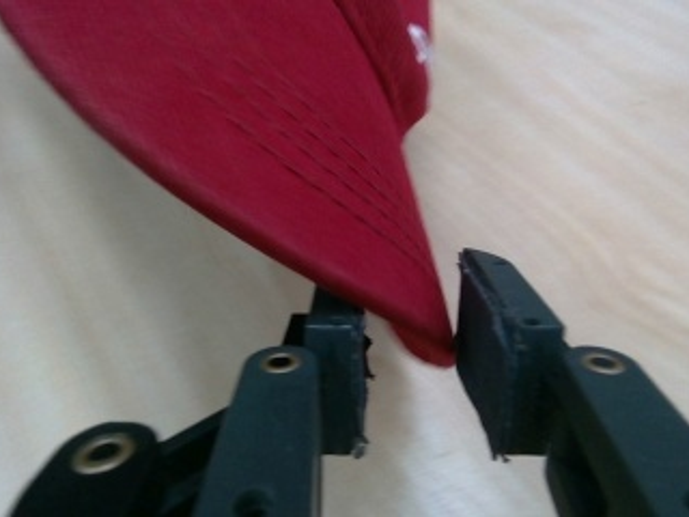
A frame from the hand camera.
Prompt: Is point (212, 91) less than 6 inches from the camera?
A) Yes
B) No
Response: A

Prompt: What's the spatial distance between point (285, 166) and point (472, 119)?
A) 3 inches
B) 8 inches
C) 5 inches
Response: B

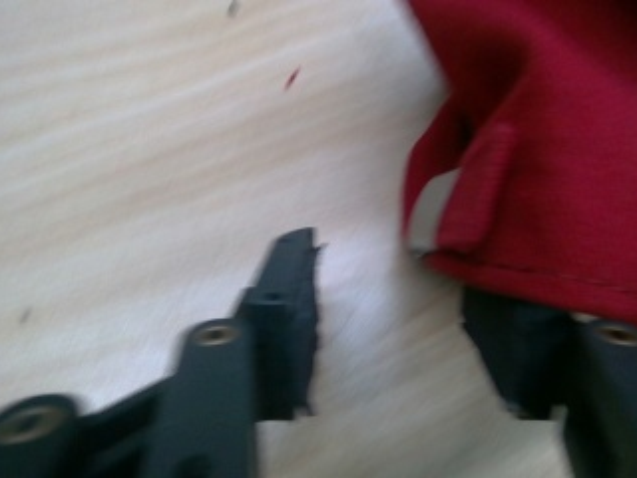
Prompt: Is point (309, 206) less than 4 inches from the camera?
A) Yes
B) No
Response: B

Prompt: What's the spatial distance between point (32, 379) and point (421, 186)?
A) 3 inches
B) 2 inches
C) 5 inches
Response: C

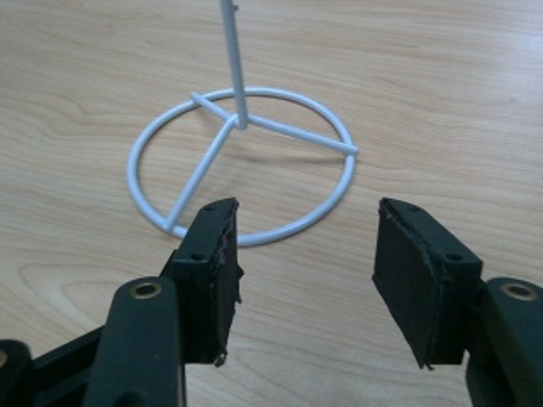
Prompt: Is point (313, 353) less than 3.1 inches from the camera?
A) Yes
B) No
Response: B

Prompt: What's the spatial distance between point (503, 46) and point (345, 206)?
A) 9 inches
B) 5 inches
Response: A

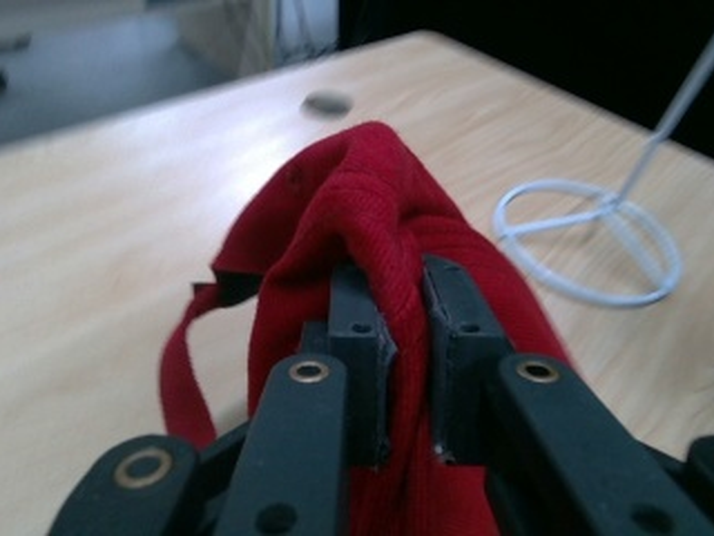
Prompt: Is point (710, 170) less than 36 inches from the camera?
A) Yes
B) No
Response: A

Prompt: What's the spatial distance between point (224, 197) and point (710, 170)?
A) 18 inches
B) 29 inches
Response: A

